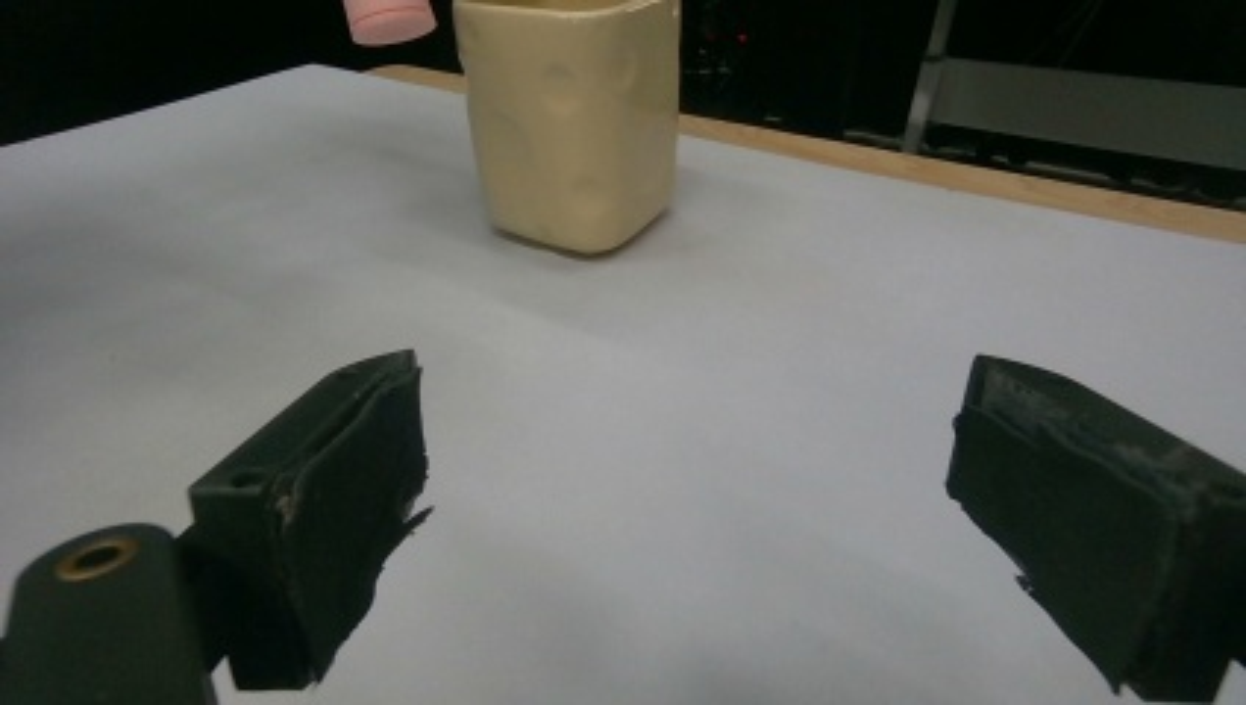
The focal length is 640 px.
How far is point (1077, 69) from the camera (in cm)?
141.0
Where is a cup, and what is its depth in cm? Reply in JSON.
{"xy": [571, 124], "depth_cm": 26.9}
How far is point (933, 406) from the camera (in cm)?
22.7
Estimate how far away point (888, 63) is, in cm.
161.9
